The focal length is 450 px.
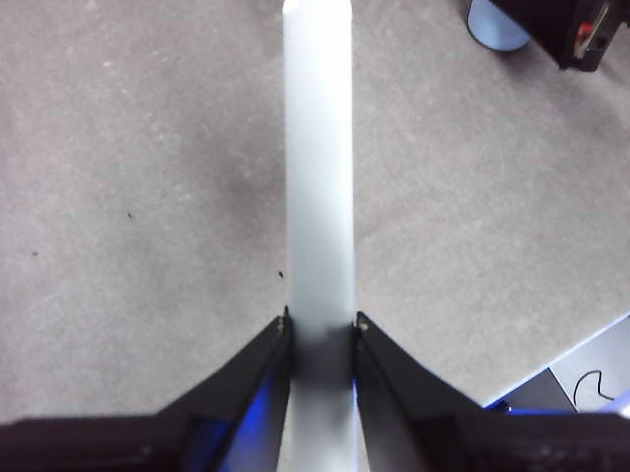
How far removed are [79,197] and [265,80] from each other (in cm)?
17.7

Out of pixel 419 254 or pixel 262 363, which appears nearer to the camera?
pixel 262 363

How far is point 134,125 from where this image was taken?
1.227 ft

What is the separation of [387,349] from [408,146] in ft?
0.95

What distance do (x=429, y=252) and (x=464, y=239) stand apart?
30 mm

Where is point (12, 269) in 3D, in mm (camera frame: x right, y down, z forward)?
(-224, 25, 341)

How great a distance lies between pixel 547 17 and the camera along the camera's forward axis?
303 millimetres

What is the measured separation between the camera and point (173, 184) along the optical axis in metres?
0.36

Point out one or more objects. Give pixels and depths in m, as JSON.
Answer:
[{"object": "cup brush", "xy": [316, 176], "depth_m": 0.117}]

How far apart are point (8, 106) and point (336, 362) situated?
38.9cm

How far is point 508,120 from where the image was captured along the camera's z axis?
37.8cm

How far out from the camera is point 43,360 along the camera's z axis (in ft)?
1.07

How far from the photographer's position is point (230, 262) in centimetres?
34.5

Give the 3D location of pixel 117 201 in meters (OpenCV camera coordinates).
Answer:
(-0.154, -0.027, 0.357)

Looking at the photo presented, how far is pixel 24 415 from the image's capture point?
31.5 centimetres

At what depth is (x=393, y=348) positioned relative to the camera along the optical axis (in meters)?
0.10

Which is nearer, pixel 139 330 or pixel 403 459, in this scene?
pixel 403 459

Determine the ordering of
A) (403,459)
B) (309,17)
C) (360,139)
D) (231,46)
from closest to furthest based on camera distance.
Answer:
1. (403,459)
2. (309,17)
3. (360,139)
4. (231,46)
